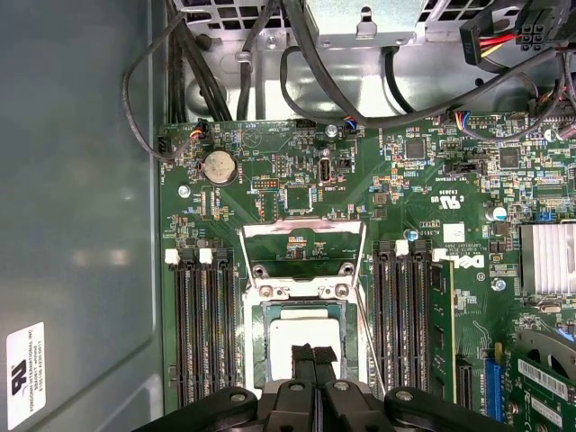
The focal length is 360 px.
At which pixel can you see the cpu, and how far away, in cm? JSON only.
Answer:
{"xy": [304, 331], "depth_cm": 21.4}

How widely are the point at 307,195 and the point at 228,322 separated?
0.308 feet

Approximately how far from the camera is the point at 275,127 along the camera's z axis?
0.226m

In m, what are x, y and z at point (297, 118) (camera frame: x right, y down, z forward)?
(0.006, -0.069, 0.238)

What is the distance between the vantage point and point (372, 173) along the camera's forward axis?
223 mm

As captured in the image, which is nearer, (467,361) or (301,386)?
(301,386)

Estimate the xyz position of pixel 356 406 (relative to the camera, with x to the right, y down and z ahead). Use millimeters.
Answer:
(19, 50, 96)

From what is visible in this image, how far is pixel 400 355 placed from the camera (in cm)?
21.8

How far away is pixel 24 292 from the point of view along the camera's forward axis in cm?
11.8

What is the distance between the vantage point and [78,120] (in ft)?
0.488

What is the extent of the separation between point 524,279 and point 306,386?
0.572 ft

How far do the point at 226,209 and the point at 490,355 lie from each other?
188 millimetres

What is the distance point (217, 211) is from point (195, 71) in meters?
0.095

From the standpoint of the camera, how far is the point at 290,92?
240 millimetres

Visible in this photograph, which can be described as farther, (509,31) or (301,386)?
(509,31)

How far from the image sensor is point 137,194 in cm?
20.3

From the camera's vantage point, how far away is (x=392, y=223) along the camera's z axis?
8.74 inches
